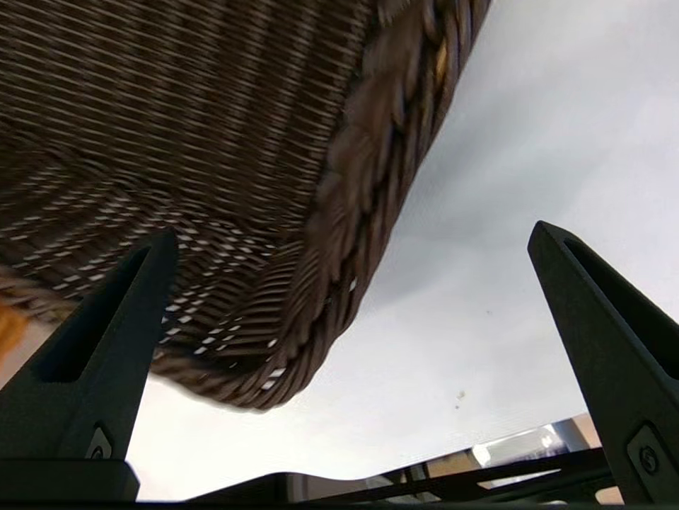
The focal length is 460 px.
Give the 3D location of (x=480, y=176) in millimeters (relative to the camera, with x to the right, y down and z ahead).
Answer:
(79, -45, 265)

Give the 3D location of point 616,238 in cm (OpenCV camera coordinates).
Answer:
(15.6, -0.9, 26.7)

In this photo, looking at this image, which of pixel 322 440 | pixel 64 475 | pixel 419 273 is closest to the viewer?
pixel 64 475

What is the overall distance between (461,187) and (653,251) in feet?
0.37

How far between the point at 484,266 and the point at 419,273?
4.0 centimetres

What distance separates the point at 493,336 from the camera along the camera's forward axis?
1.001ft

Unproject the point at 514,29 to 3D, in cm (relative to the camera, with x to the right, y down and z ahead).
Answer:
(8.7, -11.2, 23.2)

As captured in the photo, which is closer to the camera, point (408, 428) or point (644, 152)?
point (644, 152)

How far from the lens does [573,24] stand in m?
0.23

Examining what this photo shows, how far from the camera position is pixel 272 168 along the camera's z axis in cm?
24.7

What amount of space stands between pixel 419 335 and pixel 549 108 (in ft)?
0.52

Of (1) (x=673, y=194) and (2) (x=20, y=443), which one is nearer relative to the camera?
(2) (x=20, y=443)

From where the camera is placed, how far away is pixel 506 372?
1.029 feet

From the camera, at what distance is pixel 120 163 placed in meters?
0.26

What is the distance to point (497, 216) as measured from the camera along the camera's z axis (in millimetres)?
273

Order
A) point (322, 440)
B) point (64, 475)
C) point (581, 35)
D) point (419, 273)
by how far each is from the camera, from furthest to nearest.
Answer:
point (322, 440)
point (419, 273)
point (581, 35)
point (64, 475)

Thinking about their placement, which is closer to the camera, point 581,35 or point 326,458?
point 581,35

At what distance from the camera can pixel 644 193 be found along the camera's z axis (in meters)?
0.26

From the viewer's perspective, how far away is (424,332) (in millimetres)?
313

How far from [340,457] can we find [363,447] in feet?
0.08

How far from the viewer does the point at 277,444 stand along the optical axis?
38.2 cm

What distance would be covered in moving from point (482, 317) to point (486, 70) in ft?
0.49
